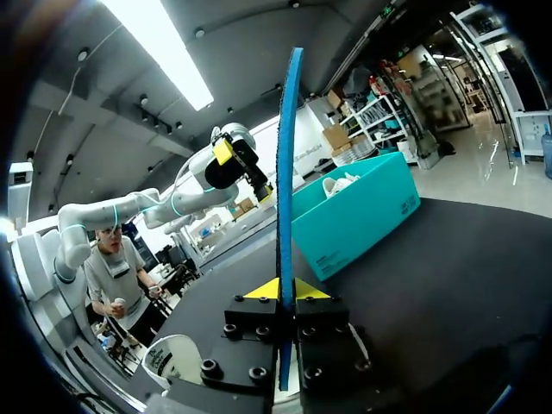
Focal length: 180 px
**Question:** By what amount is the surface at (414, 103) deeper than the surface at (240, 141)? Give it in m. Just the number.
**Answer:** 1.8

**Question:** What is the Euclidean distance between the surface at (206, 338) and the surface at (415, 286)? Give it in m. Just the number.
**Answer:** 0.4

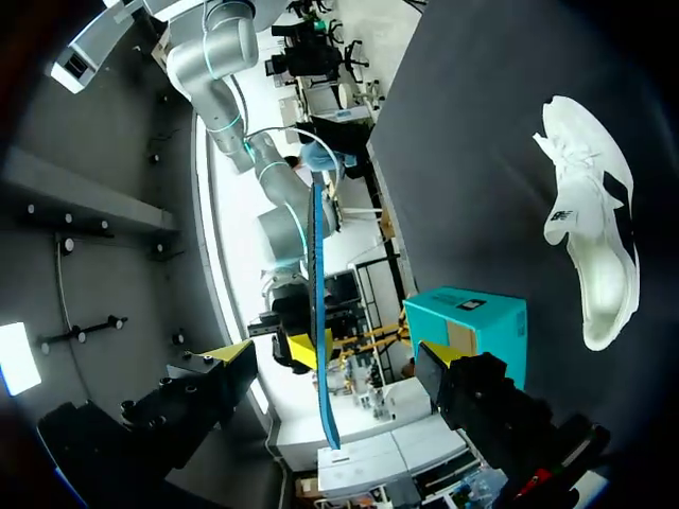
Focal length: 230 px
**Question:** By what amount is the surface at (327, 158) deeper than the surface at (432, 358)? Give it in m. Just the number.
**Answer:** 2.1

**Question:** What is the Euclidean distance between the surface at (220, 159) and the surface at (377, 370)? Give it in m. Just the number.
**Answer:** 4.0

